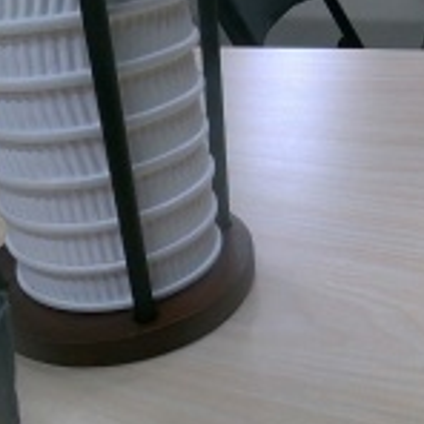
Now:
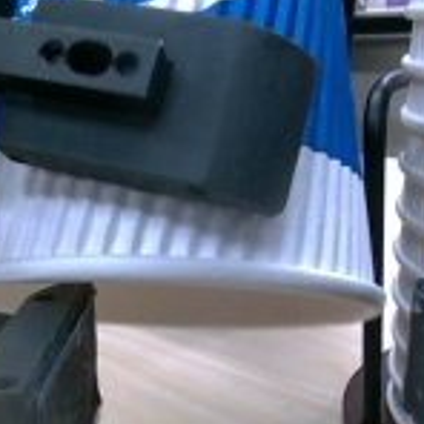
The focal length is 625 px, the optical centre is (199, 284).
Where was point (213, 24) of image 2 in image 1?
moved
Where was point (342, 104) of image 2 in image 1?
moved
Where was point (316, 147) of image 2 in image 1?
moved
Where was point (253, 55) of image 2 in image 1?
moved
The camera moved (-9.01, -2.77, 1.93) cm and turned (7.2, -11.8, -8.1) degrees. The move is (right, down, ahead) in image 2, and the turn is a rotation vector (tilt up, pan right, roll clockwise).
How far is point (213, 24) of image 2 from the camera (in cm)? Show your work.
In image 1: it moved, so can't triangulate
Depth ≈ 7.8 cm
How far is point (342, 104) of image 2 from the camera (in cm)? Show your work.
In image 1: it moved, so can't triangulate
Depth ≈ 10.7 cm
